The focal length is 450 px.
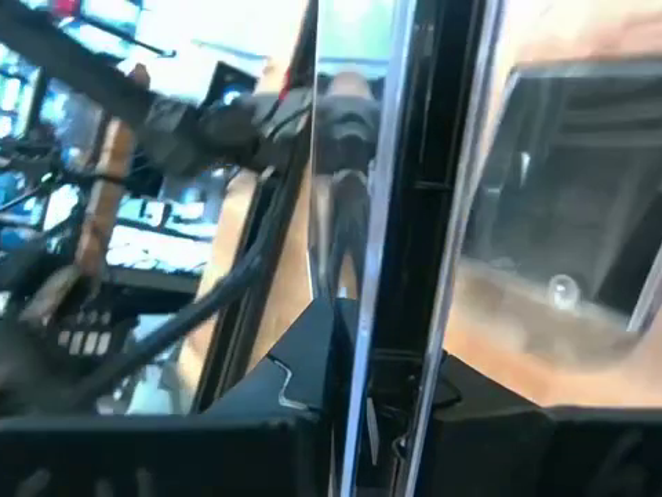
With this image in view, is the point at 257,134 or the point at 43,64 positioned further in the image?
the point at 257,134

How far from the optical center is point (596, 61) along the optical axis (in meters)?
0.308

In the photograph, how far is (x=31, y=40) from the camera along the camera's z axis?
1.265 feet

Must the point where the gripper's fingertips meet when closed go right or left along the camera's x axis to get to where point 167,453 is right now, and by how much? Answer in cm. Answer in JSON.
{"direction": "left", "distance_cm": 1.8}

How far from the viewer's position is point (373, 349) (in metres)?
0.063

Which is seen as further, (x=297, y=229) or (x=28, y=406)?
(x=297, y=229)

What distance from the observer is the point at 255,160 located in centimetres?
51.5

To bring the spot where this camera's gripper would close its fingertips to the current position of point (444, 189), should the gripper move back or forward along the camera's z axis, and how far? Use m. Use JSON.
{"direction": "back", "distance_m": 0.053}

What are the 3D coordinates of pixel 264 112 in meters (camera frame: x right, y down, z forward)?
(-0.086, -0.173, 0.567)

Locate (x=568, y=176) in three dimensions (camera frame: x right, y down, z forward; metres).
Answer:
(0.159, -0.048, 0.305)

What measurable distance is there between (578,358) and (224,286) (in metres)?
0.387

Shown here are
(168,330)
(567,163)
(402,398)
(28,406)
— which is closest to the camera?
(402,398)

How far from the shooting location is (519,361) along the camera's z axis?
0.311m

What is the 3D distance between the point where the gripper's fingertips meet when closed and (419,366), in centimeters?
4.6

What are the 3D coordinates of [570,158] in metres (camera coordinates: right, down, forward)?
(0.160, -0.061, 0.307)

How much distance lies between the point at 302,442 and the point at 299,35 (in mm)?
654

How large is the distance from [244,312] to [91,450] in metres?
0.556

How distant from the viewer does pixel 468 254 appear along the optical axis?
35.4cm

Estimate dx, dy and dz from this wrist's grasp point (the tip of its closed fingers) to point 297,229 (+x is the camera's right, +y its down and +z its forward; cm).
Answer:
(-4.7, -4.1, 43.5)

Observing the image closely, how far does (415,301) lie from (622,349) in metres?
0.265

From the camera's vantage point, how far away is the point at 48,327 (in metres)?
0.267

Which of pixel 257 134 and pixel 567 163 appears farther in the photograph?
pixel 257 134

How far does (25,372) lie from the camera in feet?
0.802

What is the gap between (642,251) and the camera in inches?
10.41

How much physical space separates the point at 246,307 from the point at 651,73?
0.466 meters

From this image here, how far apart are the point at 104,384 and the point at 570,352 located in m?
0.432

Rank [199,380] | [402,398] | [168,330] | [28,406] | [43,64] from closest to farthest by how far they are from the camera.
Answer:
[402,398], [28,406], [43,64], [168,330], [199,380]
